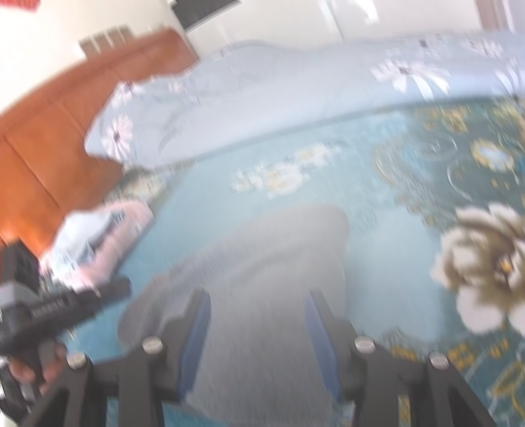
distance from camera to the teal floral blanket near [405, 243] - 25 centimetres
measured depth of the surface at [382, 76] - 50 centimetres
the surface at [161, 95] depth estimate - 91 centimetres
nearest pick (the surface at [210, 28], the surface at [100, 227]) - the surface at [100, 227]
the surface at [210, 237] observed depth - 42 centimetres
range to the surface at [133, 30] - 126 centimetres
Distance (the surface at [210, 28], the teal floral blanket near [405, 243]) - 201 centimetres
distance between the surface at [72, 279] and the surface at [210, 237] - 37 centimetres
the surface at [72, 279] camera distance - 47 centimetres
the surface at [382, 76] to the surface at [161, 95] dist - 81 centimetres
